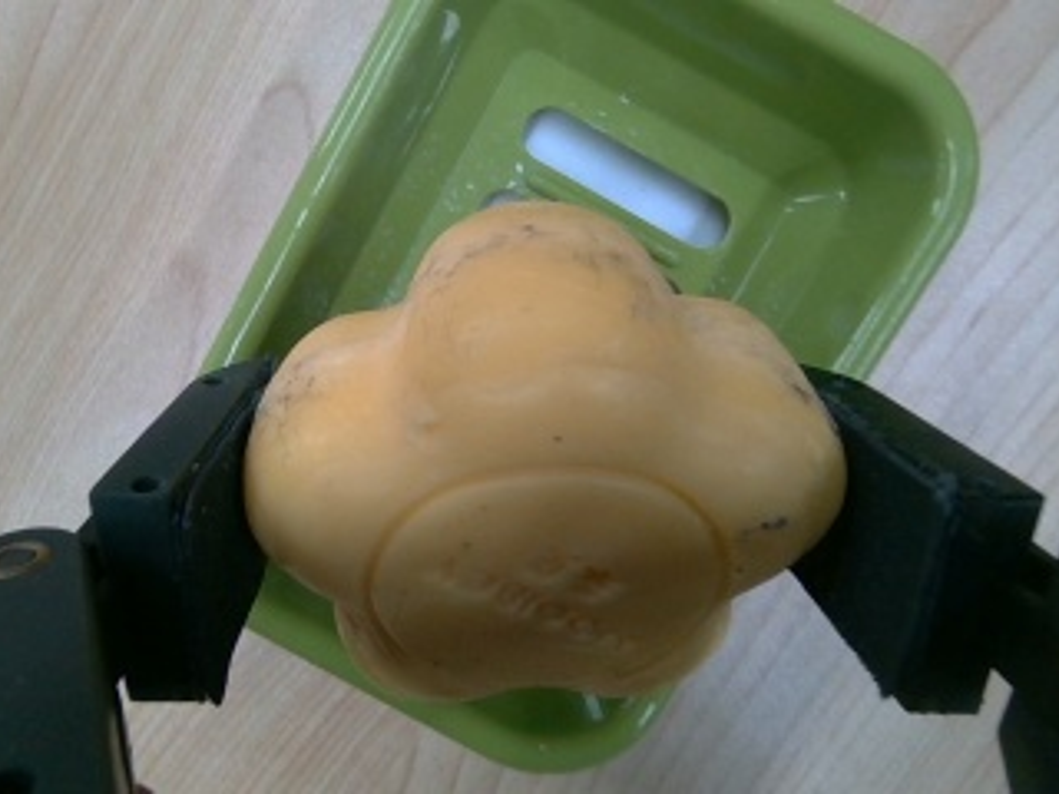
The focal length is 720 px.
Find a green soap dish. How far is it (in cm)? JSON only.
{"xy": [759, 97], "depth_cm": 11.8}
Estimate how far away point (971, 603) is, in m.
0.060
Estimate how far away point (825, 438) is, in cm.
6.7
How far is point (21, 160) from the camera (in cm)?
14.4
